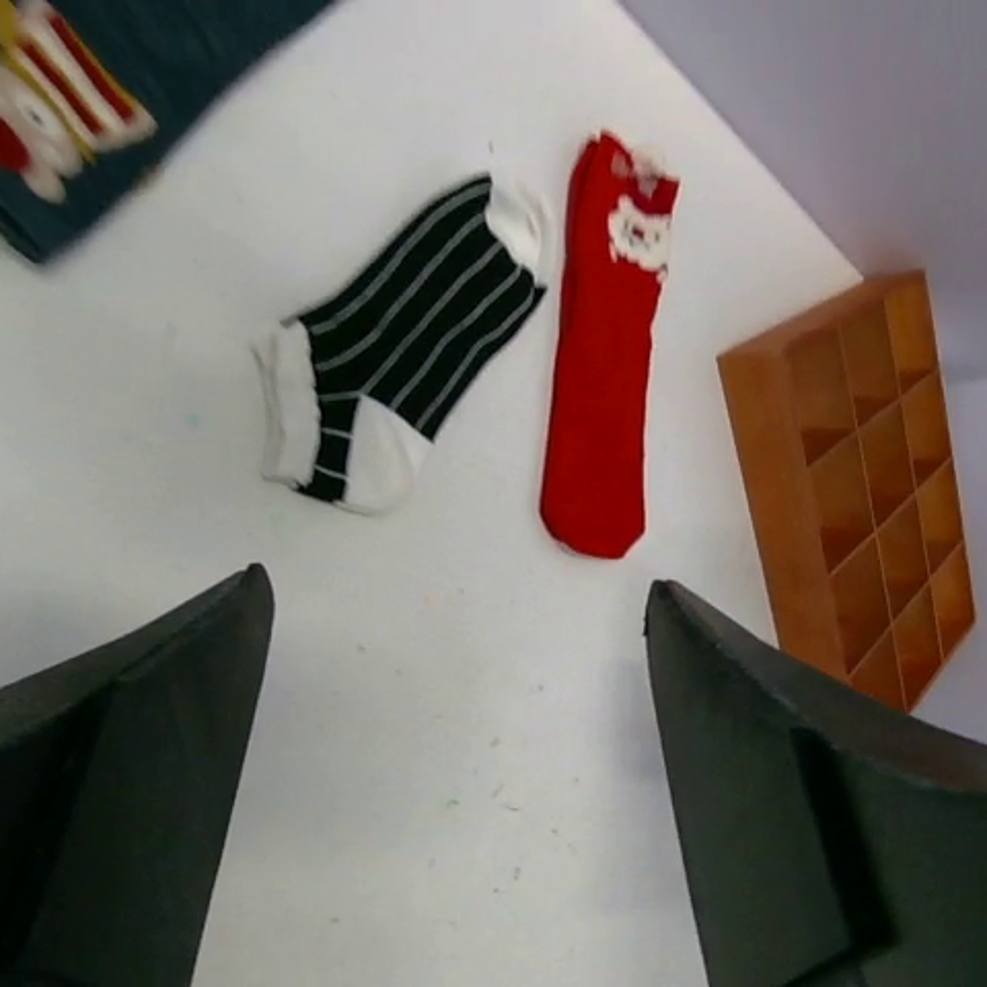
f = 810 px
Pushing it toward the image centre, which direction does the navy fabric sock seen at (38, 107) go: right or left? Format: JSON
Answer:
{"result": "right"}
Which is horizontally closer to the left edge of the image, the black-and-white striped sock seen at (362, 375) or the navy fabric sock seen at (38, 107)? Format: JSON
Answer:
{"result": "the navy fabric sock"}
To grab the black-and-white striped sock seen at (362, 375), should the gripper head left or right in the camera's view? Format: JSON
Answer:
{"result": "left"}
